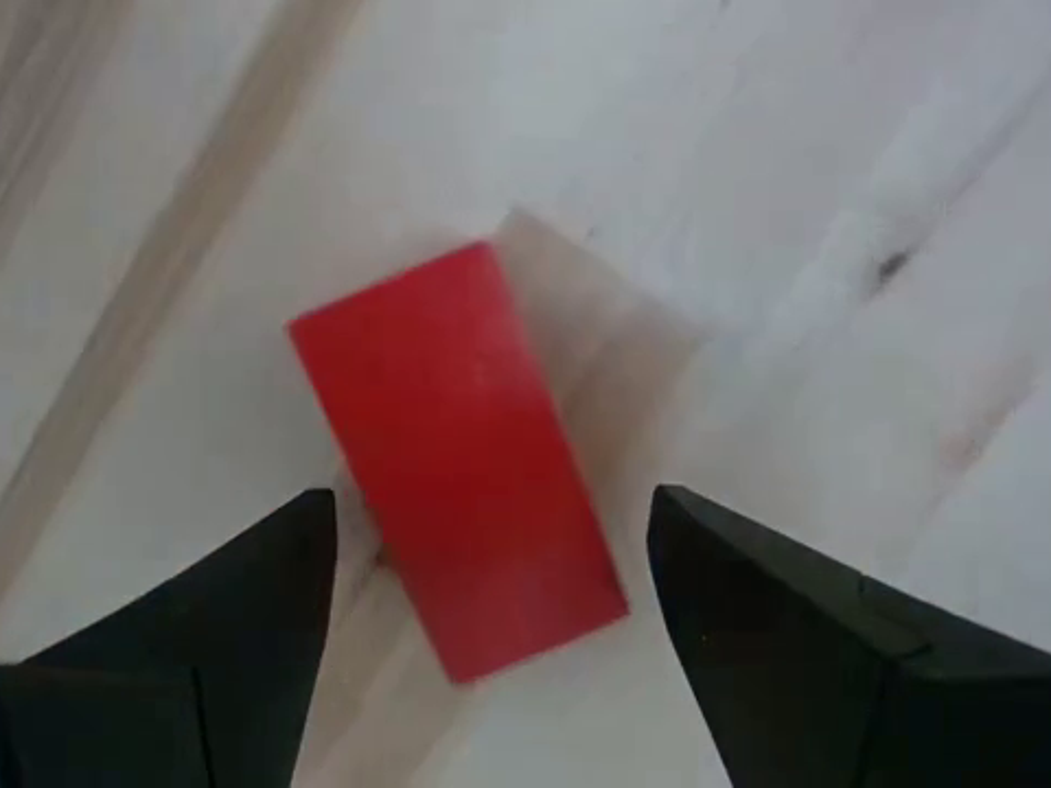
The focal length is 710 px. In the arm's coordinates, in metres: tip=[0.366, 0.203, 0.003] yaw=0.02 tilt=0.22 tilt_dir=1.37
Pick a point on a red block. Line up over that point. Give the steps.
Red block: at (458, 458)
Going straight down, the gripper lands at: (497, 520)
Gap right in the image ~ -0.007 m
Gap up in the image ~ 0.012 m
Image right, in the arm's axes = (cos(yaw), sin(yaw)) = (cos(0.02), sin(0.02)) = (1.000, 0.020)
Image up, in the arm's axes = (-sin(yaw), cos(yaw)) = (-0.020, 1.000)
Move = gap right * image right + gap up * image up = -0.007 * (1.000, 0.020) + 0.012 * (-0.020, 1.000) = (-0.007, 0.012) m
Target = tip + move = (0.366, 0.203) + (-0.007, 0.012) = (0.359, 0.215) m
Distance to move = sqrt((-0.007)**2 + 0.012**2) = 0.014 m
Lined up before moving (within 0.02 m)? 0.014 < 0.02, so yes
